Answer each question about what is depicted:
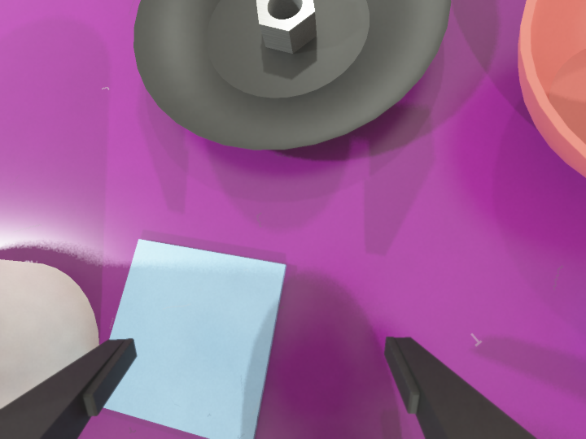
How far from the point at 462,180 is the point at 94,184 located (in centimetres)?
17.1

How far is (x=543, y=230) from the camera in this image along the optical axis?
0.12 metres

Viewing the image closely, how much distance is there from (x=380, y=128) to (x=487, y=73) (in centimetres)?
5.3

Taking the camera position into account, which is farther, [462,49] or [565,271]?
[462,49]

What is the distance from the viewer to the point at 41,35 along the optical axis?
0.18 metres

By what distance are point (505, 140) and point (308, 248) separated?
9.4 cm

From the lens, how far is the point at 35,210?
15.0cm

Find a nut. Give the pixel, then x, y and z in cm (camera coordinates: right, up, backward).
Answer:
(289, 29), at (-0.2, 8.4, -13.3)

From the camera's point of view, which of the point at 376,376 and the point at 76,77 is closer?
the point at 376,376

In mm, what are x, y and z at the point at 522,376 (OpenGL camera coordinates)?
(81, -55, -106)

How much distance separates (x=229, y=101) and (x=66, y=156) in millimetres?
92

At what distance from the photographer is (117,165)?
15.0 cm

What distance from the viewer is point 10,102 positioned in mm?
170

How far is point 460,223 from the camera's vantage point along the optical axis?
121 mm

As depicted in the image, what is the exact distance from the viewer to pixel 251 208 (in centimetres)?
13.5

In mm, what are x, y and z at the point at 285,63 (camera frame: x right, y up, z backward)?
(-4, 76, -146)

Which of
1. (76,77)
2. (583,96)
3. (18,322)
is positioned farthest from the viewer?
(76,77)

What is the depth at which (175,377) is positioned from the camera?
11.9 cm

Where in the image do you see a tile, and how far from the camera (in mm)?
(197, 339), 121 mm

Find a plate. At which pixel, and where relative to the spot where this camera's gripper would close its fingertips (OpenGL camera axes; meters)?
(278, 89), offset (0.003, 0.102, -0.048)
